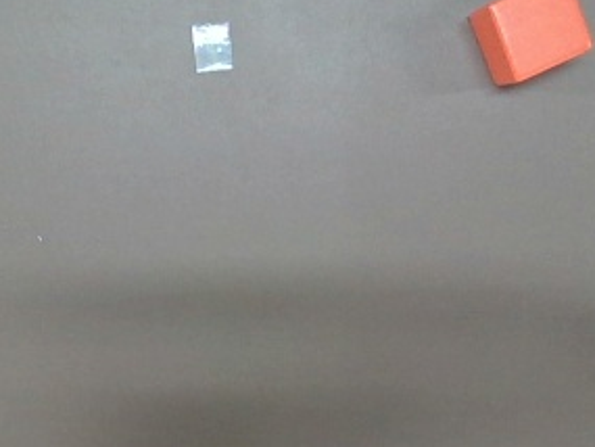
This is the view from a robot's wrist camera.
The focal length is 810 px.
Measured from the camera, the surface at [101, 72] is 53.9 cm away.
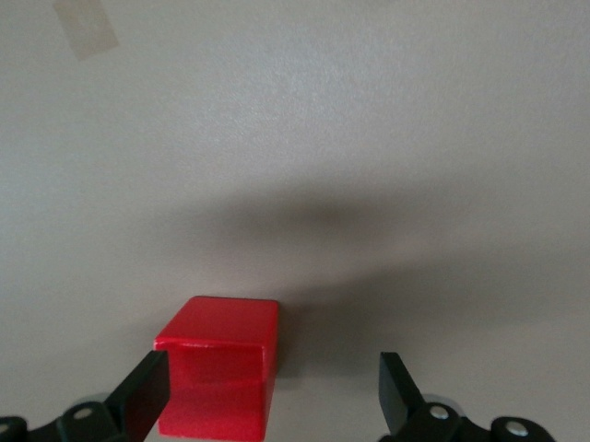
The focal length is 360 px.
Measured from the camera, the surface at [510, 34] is 16.8 cm away.
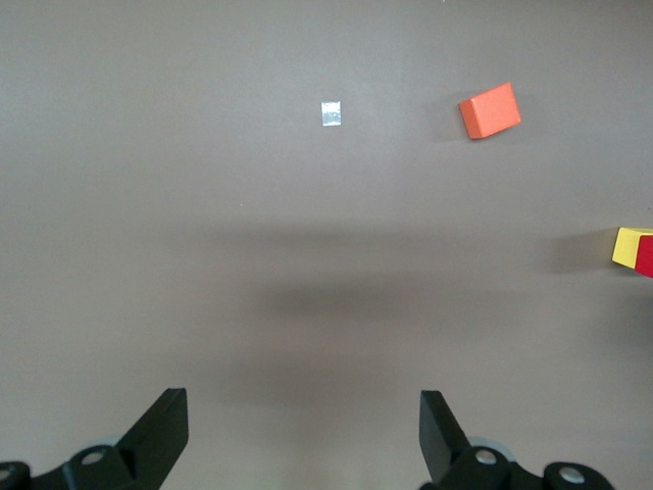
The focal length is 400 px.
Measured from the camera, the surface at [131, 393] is 61.9 cm away.
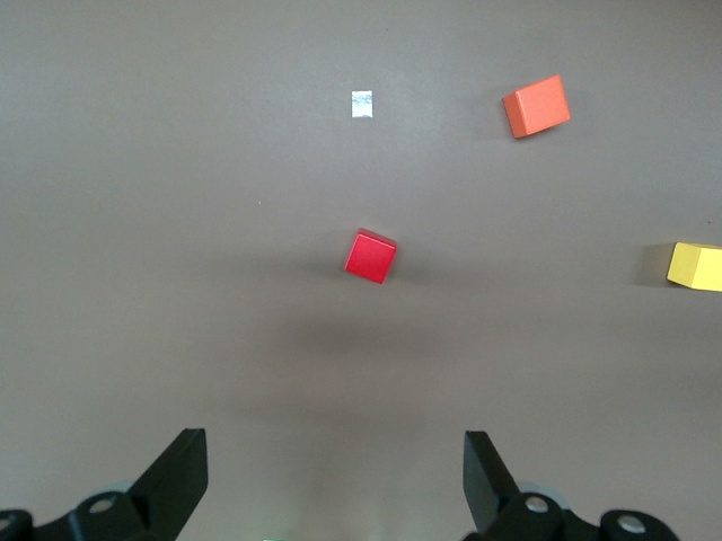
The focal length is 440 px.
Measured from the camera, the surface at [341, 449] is 62.7 cm away.
